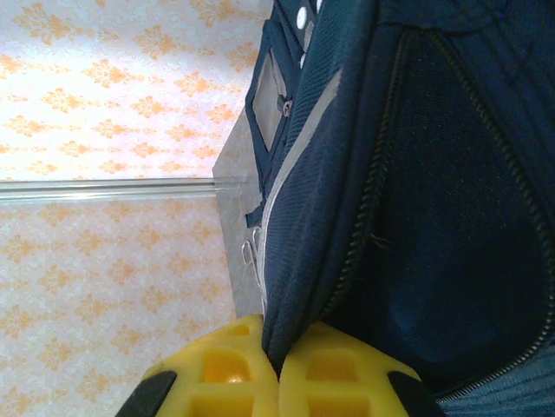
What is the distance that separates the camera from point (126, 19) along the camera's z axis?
40.7 centimetres

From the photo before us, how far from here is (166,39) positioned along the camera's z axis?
446 millimetres

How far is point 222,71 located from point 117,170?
372 millimetres

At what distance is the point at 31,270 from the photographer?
67.2 centimetres

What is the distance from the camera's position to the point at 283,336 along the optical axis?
0.072 m

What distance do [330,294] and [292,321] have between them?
0.033 feet

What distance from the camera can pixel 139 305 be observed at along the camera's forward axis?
729mm

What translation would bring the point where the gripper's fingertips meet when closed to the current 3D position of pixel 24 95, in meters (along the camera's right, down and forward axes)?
(-0.372, -0.194, 0.394)

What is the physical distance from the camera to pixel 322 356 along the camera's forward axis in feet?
0.231

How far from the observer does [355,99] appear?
70 mm

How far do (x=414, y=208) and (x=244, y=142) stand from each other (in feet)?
1.825

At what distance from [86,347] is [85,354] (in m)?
0.013

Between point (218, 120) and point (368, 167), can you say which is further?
point (218, 120)

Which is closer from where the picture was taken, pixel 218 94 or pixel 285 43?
pixel 285 43

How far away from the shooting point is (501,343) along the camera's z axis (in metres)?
0.087

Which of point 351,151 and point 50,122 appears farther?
point 50,122

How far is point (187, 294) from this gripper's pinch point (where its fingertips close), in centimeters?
73.6

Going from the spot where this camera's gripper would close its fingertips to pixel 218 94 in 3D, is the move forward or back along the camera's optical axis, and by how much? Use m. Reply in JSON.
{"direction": "forward", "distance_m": 0.478}

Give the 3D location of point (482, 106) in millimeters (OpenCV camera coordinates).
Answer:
(48, -24, 80)

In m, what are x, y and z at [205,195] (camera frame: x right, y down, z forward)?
(-0.193, -0.027, 0.873)

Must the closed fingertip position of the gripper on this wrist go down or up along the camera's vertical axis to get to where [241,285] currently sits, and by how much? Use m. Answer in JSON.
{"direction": "down", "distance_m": 0.126}

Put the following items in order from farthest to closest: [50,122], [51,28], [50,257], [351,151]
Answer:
1. [50,257]
2. [50,122]
3. [51,28]
4. [351,151]

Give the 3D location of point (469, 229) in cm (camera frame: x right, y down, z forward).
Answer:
(4.8, 0.6, 8.6)

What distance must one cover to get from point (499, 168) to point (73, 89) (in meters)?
0.572

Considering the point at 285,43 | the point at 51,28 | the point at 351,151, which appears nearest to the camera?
the point at 351,151

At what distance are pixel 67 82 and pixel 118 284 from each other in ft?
1.403

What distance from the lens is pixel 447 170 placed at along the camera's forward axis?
85mm
